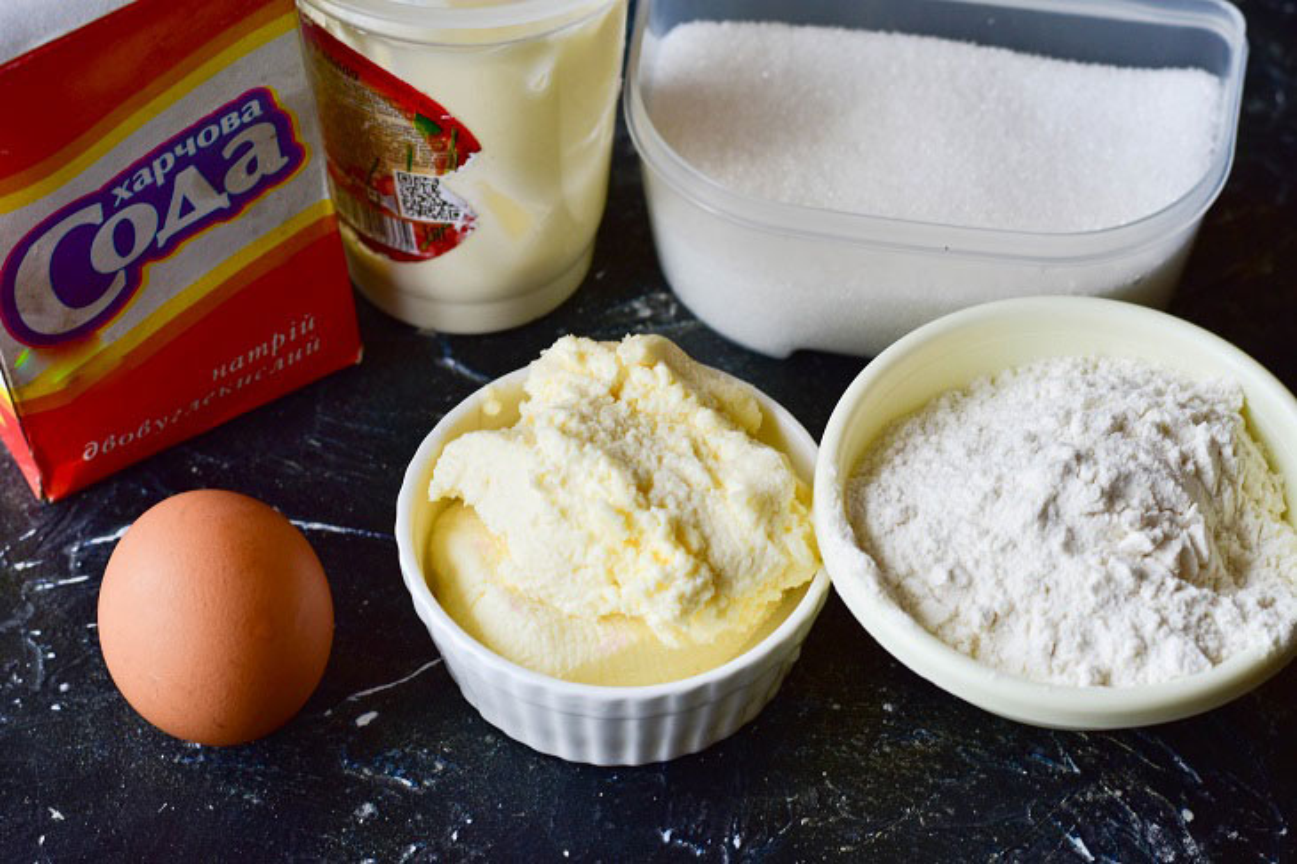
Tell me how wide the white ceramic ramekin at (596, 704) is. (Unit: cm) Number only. 8.5
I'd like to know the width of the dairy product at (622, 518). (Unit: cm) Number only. 7.7
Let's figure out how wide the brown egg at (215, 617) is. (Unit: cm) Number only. 4.7
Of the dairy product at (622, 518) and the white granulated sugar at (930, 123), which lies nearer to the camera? dairy product
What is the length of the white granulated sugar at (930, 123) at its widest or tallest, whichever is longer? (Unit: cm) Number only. 14.1
